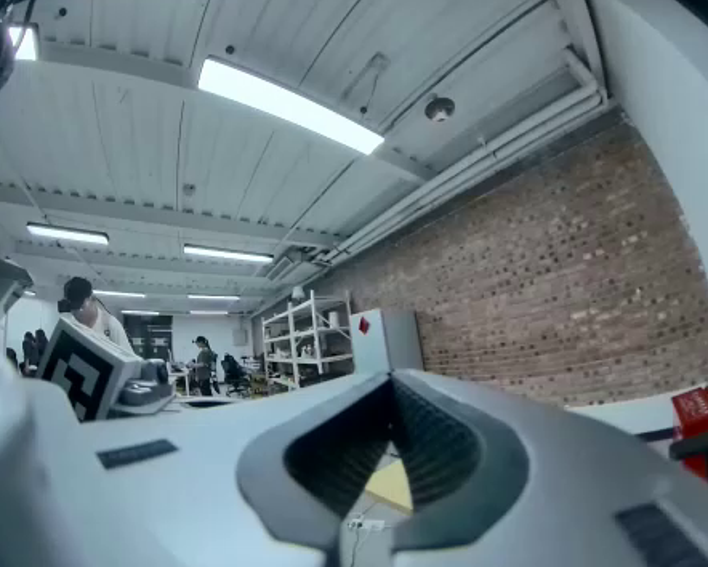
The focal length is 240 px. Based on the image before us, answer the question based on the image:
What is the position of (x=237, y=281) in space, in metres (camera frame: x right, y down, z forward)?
(-2.323, -0.012, 4.730)

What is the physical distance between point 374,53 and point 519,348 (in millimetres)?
2470

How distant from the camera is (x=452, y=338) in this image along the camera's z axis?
7.567ft

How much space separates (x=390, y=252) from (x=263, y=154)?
73.44 inches

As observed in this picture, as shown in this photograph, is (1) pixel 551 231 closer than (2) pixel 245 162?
Yes

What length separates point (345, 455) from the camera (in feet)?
0.295

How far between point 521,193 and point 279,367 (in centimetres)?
549.6

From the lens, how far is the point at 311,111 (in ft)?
3.904

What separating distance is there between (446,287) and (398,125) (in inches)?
64.19

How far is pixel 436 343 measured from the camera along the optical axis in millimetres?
2464

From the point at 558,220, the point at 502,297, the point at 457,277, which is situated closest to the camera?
the point at 558,220

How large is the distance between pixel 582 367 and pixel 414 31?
2.606 m

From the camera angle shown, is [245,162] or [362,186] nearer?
[245,162]

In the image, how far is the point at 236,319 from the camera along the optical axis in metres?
5.536

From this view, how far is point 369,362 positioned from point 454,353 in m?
0.858

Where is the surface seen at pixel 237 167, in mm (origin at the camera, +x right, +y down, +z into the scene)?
(-1120, -1047, 2039)

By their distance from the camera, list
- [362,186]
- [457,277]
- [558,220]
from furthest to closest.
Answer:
1. [362,186]
2. [457,277]
3. [558,220]

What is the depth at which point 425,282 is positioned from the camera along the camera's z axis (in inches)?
102.42

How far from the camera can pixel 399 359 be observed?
7.611 ft

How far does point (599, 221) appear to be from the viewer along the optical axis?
119.0cm

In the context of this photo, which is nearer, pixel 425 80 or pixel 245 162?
pixel 425 80

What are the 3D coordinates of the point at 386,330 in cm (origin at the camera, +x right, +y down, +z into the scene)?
(30.8, 45.8, 230.9)

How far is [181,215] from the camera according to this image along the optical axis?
101.06 inches
